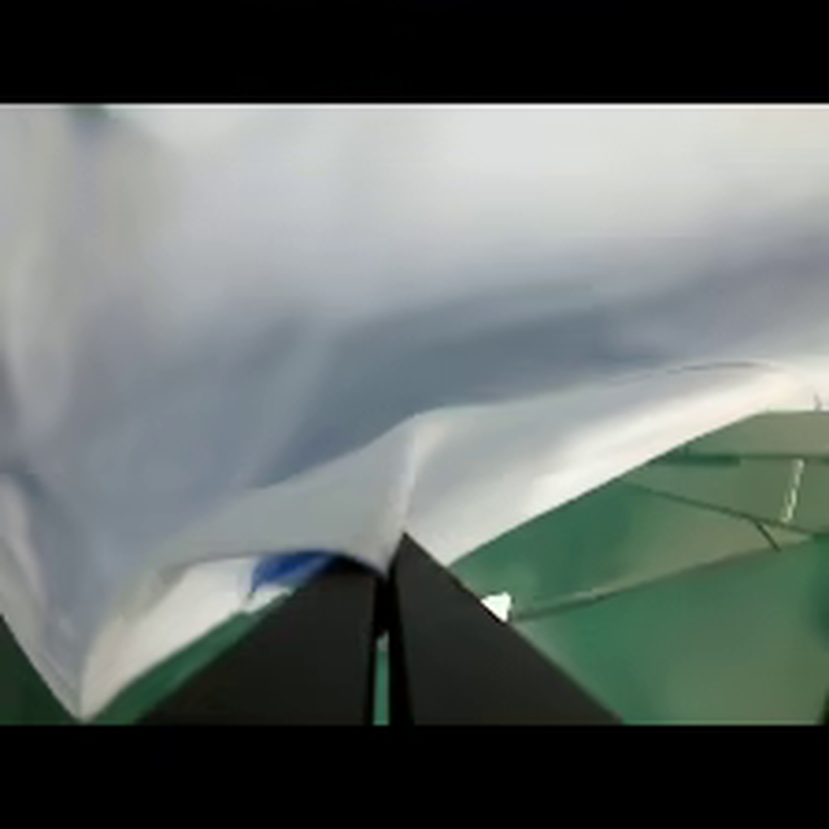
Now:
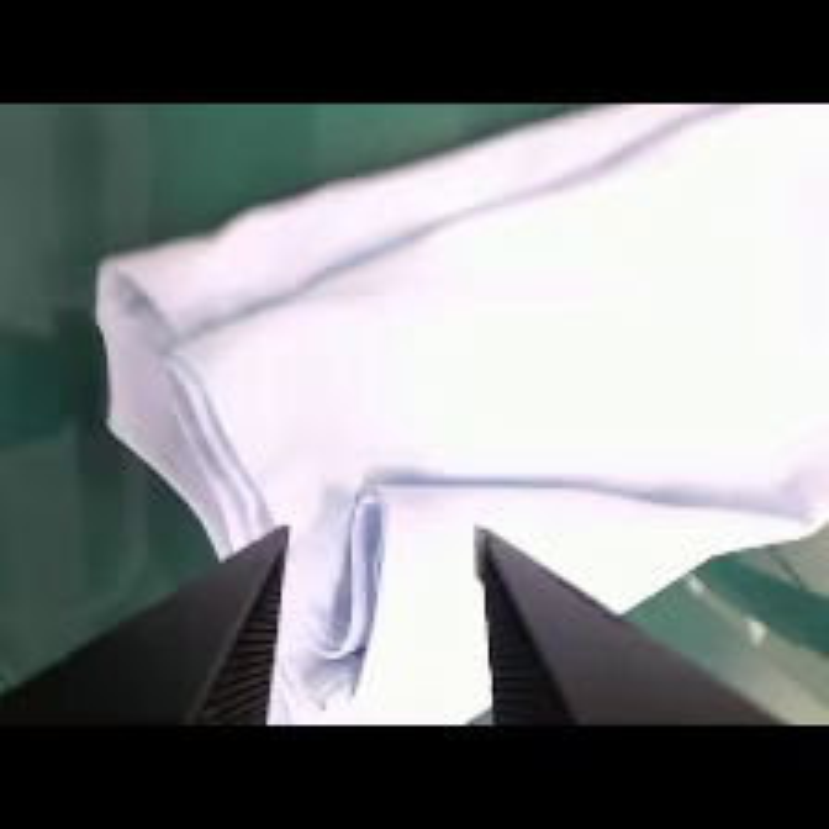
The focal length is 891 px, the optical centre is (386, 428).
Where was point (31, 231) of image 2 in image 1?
out of view
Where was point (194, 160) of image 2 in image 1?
out of view
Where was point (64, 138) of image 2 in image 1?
out of view
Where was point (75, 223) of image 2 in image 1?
out of view
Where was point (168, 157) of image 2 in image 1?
out of view
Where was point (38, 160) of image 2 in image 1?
out of view
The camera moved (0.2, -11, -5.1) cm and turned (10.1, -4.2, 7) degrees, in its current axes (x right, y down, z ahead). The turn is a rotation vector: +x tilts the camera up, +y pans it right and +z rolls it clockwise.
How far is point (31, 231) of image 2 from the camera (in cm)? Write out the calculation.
In image 1: out of view, so can't triangulate
Depth by eye ≈ 26.4 cm
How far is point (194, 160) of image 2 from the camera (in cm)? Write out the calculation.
In image 1: out of view, so can't triangulate
Depth by eye ≈ 28.0 cm
